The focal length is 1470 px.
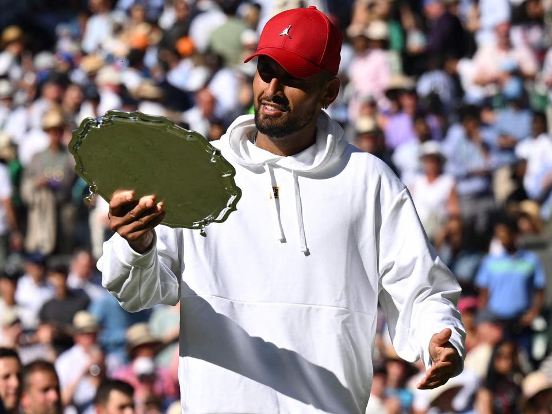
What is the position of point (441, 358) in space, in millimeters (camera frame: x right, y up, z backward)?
(496, -453, -4393)

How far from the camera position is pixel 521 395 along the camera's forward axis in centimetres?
1091

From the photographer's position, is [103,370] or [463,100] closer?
[103,370]

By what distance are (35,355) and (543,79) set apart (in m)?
7.82

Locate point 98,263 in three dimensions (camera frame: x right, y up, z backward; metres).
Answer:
(-0.57, -0.18, -4.73)

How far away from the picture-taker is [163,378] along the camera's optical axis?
11.4 m

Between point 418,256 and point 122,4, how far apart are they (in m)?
17.4

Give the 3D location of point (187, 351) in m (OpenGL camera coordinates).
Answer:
(-0.28, -0.46, -4.65)

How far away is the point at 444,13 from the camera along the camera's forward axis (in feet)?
62.0

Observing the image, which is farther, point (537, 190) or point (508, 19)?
point (508, 19)

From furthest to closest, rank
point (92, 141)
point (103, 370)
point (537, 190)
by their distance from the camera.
point (537, 190), point (103, 370), point (92, 141)

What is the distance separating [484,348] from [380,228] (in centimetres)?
693

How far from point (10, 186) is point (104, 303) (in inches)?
114

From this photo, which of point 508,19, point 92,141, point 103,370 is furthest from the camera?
point 508,19

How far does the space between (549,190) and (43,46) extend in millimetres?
9579

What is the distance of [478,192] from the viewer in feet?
48.6

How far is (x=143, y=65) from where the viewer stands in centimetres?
1821

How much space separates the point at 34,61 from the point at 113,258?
52.8 ft

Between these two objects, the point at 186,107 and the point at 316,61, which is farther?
the point at 186,107

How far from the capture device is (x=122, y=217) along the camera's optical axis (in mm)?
4173

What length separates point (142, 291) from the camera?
4.42m

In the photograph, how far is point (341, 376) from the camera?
15.2ft

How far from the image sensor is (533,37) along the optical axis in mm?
17999
